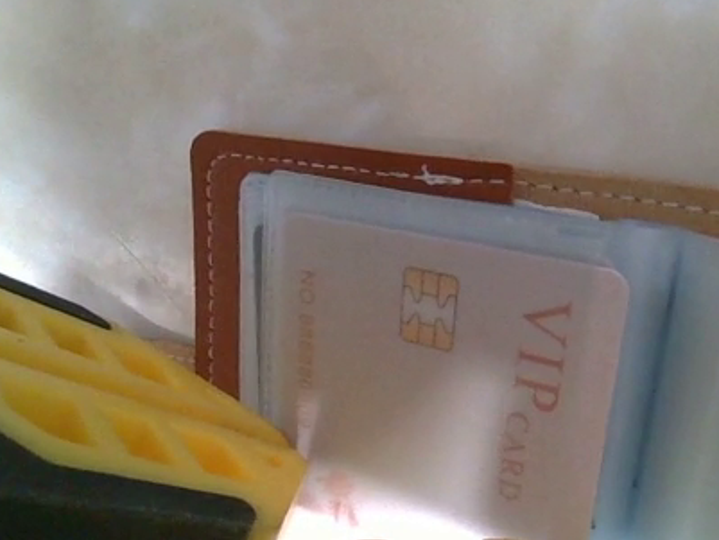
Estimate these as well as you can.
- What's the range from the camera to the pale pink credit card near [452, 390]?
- roughly 10 cm
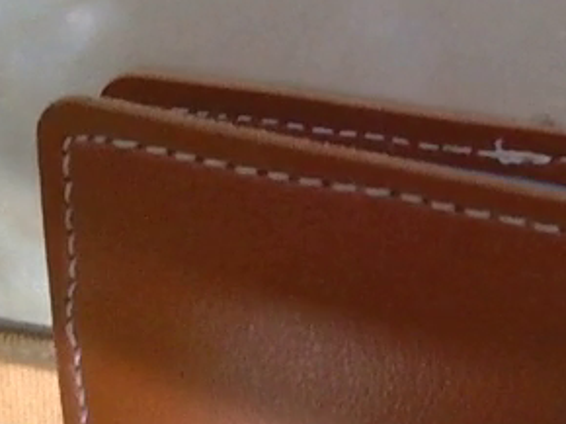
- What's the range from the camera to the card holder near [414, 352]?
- roughly 7 cm
